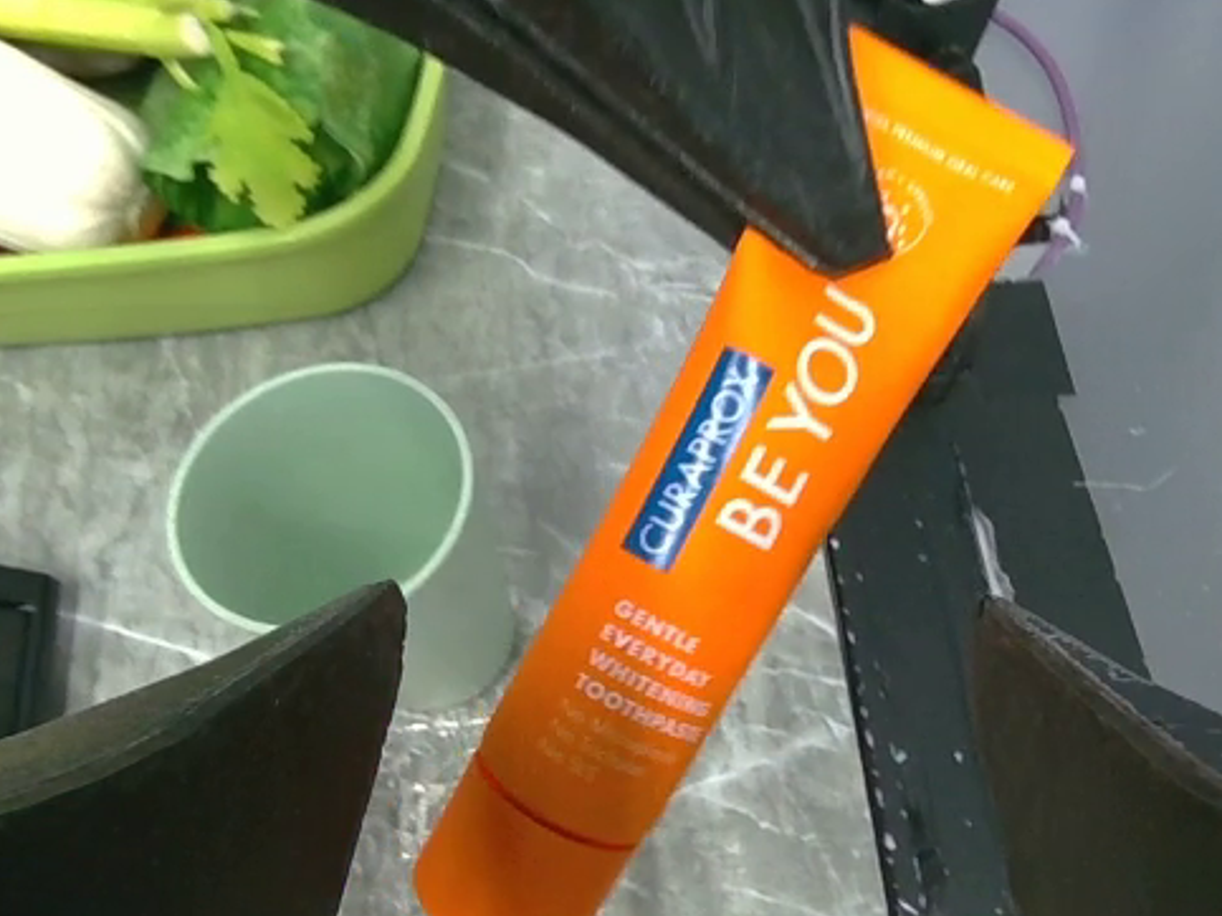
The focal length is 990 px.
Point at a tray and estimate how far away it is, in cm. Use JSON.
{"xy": [330, 264], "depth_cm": 42.6}
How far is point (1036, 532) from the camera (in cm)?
41.7
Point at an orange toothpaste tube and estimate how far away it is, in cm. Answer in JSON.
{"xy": [803, 373], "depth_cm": 14.0}
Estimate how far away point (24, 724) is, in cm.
35.3
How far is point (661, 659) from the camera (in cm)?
13.8
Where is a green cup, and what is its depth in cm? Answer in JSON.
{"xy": [325, 487], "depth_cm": 33.9}
